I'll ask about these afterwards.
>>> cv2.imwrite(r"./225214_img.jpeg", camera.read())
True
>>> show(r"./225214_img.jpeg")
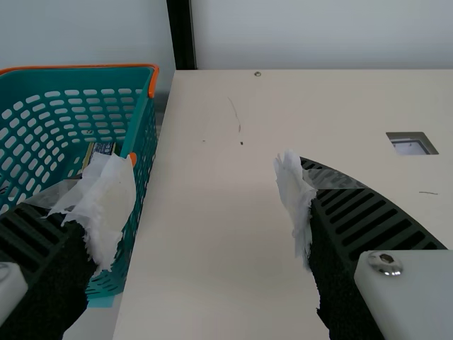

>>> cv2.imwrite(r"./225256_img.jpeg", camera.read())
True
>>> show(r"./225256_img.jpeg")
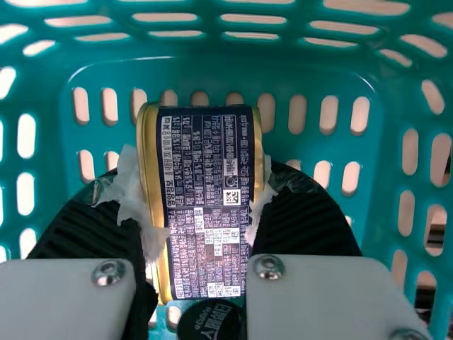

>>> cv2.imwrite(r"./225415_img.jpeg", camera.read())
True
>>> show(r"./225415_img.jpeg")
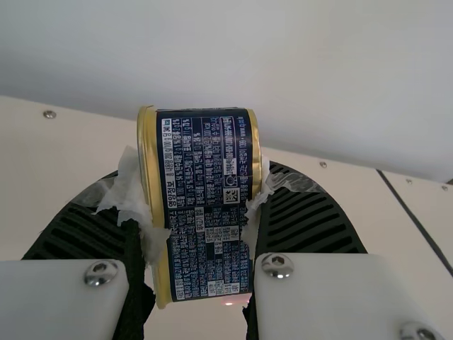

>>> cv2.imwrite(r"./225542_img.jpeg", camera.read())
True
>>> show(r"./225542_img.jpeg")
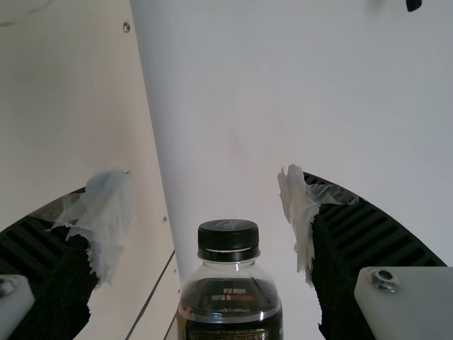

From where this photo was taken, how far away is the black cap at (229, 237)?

15.5 centimetres.

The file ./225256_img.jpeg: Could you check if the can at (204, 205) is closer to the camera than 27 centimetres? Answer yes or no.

Yes.

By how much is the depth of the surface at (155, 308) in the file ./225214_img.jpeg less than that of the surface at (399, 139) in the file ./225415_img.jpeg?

25.9 centimetres.

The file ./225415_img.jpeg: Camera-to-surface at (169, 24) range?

34.4 centimetres.

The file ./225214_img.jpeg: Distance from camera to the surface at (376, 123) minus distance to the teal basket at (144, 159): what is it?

9.3 centimetres.

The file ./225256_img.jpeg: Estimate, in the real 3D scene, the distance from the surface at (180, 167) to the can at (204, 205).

1.8 centimetres.

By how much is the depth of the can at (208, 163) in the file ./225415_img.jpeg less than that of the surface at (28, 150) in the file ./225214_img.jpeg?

37.7 centimetres.

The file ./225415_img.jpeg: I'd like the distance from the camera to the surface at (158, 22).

34.0 centimetres.

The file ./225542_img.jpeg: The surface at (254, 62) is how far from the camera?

43.3 centimetres.

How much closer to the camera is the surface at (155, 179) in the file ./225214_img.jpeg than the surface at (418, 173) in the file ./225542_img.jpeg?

8.7 centimetres.

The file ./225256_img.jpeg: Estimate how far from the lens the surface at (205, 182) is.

10.8 centimetres.

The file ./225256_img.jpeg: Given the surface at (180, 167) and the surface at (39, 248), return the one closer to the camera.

The surface at (39, 248).

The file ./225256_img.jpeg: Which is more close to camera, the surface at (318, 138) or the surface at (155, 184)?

The surface at (155, 184).

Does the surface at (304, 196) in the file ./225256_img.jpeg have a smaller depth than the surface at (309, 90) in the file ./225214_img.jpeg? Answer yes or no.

Yes.

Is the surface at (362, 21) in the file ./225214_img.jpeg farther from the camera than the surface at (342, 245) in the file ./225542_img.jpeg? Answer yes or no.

Yes.

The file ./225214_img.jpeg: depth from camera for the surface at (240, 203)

35.1 centimetres.

